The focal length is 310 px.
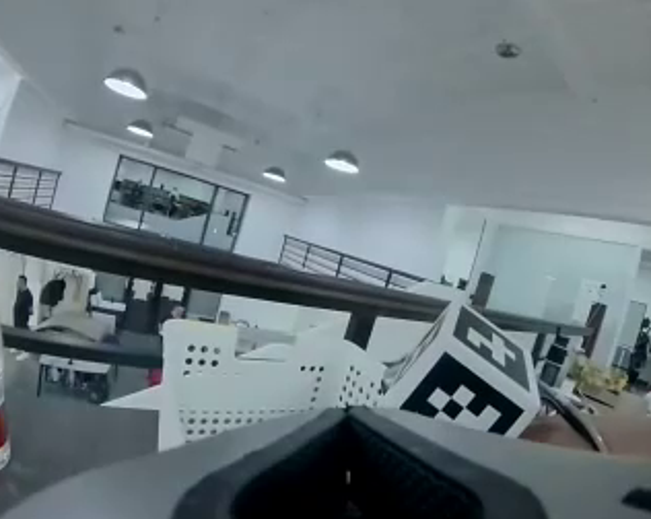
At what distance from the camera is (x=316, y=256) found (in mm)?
6308

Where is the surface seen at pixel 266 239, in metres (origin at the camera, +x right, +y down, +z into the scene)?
(-1.277, -0.422, 6.694)

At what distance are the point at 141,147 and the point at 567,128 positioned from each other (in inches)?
279.83

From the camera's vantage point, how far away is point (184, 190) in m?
6.10

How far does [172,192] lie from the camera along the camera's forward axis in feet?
19.78

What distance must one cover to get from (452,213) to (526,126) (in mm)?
1615

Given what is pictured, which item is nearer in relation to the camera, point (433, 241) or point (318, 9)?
point (318, 9)

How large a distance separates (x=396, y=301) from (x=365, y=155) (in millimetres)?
5104

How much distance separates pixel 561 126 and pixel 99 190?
7721 millimetres

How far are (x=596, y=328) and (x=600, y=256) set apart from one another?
2136mm

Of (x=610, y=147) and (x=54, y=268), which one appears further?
(x=54, y=268)

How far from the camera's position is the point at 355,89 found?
4.01m

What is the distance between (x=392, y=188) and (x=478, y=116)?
1819 mm

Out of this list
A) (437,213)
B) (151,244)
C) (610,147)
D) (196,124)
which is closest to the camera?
(151,244)

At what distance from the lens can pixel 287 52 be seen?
350.8cm

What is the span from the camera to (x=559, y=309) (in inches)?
159.86

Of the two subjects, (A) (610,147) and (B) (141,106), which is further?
(B) (141,106)

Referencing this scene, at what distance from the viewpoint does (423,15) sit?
7.969 ft

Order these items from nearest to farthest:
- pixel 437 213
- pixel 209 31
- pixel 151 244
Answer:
pixel 151 244 < pixel 209 31 < pixel 437 213

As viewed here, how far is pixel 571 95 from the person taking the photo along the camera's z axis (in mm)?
2647

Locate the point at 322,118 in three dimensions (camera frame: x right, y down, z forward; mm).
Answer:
(-63, -2386, 4964)

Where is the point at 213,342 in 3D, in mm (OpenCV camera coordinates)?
(-132, 99, 351)

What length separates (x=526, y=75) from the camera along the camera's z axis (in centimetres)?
268.7
